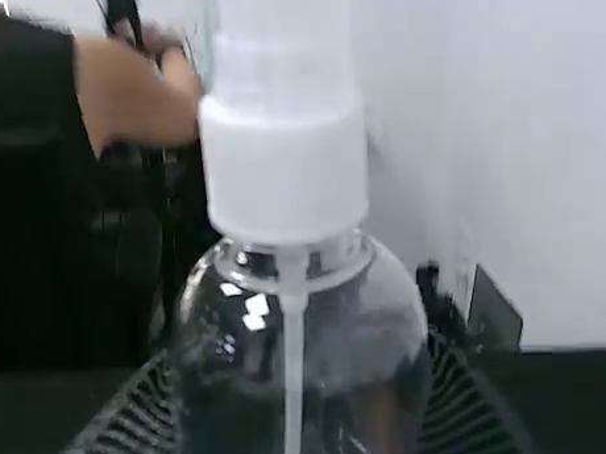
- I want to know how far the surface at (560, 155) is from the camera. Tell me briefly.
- Close to 37.9in.
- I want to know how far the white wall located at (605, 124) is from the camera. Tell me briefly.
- Close to 32.8in.
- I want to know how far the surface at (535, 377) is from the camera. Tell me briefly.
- Close to 18.0in.
